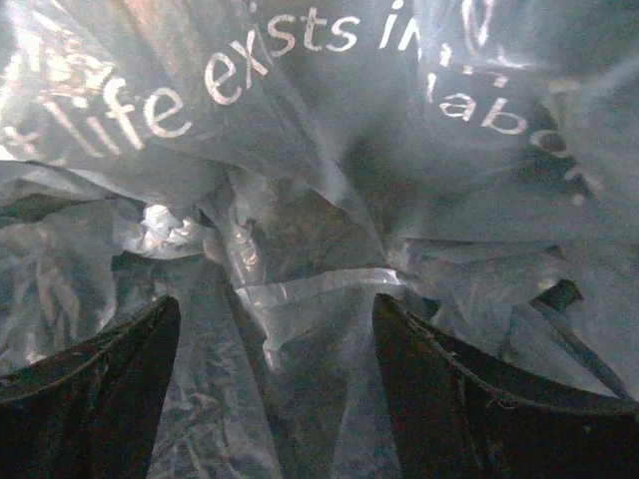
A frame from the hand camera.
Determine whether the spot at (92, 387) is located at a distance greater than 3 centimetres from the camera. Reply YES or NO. YES
